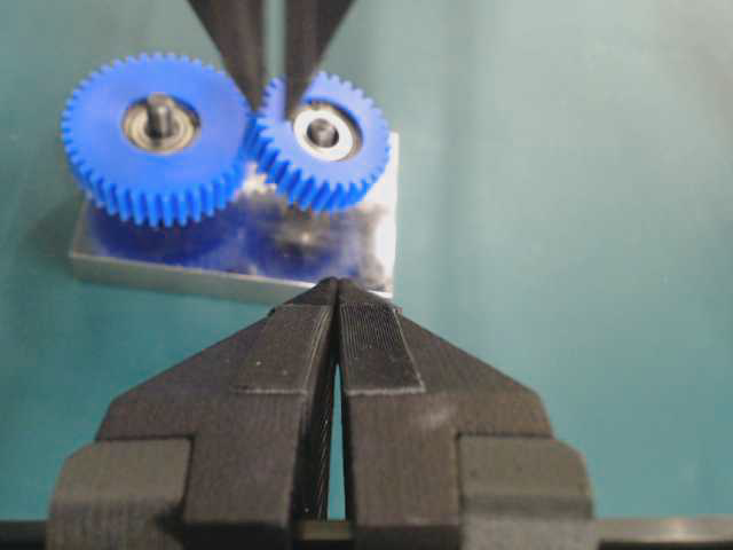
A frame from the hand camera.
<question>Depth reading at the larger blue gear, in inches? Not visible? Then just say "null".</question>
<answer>11.8</answer>
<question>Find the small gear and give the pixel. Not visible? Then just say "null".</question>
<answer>x=326, y=136</answer>
